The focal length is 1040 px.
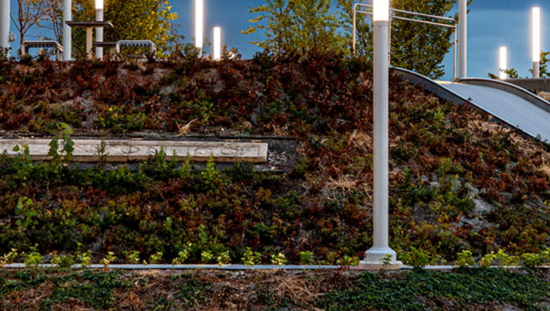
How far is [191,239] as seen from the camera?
15.1 meters

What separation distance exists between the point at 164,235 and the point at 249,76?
6.70 meters

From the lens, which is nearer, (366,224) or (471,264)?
(471,264)

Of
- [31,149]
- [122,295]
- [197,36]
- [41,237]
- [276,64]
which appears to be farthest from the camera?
[197,36]

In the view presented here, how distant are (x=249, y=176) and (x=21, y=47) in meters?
8.32

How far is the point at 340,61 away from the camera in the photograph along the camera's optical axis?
71.6 ft

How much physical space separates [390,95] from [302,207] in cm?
558

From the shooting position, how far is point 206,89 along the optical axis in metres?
20.7

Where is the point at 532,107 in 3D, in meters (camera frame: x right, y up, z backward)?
(5.87, 1.09, -23.93)

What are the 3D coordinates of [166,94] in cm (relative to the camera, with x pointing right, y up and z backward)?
(-215, 121, -2041)

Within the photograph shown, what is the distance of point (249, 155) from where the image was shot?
17.7m

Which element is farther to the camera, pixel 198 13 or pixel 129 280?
pixel 198 13

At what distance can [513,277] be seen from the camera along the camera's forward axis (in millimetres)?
13082

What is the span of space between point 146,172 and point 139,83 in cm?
407

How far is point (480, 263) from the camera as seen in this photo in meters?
13.6

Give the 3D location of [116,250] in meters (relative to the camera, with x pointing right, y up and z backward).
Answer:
(-2.30, -1.37, -14.98)

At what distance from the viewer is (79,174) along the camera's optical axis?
16.9 meters

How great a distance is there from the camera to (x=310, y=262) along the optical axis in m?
14.1

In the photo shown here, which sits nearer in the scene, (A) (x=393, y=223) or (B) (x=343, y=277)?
(B) (x=343, y=277)

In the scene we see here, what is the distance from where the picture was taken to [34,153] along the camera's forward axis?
17.6 metres

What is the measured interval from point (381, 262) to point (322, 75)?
8.51 m

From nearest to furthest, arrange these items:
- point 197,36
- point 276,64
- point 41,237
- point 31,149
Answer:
1. point 41,237
2. point 31,149
3. point 276,64
4. point 197,36

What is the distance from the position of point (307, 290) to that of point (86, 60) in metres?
10.7
